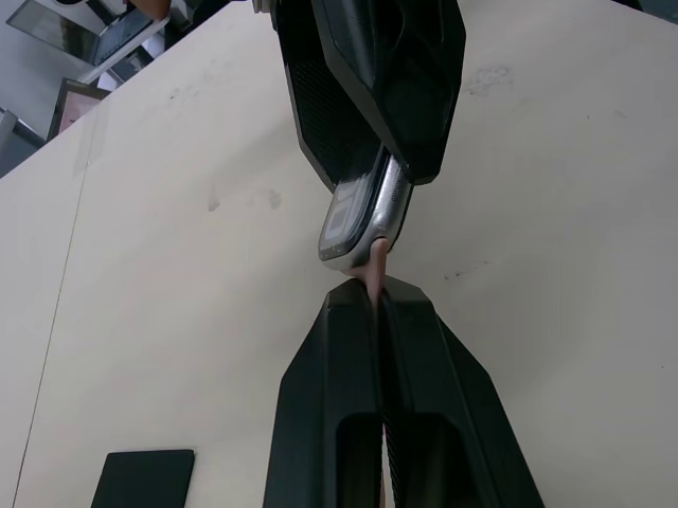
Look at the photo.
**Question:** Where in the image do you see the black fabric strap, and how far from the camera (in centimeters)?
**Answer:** There isn't a black fabric strap in this view.

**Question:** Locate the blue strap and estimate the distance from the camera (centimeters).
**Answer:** I can't tell, because I don't see any blue strap.

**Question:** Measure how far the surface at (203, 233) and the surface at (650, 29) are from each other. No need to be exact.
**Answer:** 27 centimeters

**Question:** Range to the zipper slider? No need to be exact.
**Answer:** I can't tell, because I don't see any zipper slider.

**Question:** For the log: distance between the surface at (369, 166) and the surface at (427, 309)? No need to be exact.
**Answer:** 3 centimeters

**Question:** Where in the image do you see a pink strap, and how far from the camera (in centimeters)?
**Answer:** (377, 262), 8 centimeters

